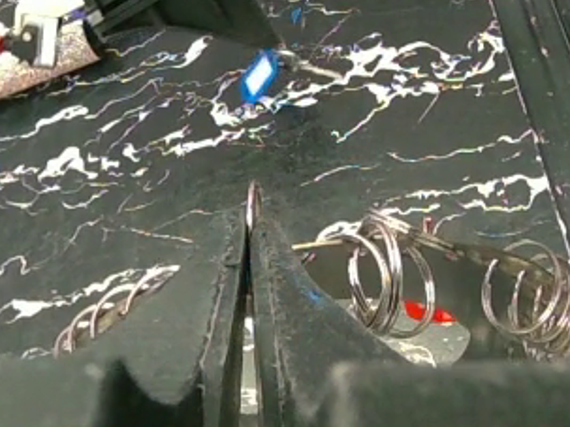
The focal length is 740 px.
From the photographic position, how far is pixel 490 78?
0.481 meters

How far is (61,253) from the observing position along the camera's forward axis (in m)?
0.538

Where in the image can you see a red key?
(426, 309)

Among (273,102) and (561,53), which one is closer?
(561,53)

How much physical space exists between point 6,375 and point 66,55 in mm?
630

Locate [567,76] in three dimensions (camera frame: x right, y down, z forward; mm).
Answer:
(178, -87, 464)

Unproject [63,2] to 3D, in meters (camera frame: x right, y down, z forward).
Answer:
(-0.144, -0.137, 0.462)

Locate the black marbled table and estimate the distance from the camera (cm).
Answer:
(422, 128), 47.9 cm

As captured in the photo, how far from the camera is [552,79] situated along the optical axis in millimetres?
466

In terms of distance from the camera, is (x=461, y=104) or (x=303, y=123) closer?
(x=461, y=104)

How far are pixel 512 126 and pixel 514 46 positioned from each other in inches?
2.72

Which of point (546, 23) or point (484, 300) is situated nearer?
point (484, 300)

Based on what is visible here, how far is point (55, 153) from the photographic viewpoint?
0.598m

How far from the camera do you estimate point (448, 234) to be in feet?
1.428

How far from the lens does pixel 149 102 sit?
0.589 m

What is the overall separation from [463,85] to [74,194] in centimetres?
29.9

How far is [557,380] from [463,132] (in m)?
0.447

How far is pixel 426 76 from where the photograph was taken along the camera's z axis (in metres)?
0.501

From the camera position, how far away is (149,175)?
54.7 centimetres
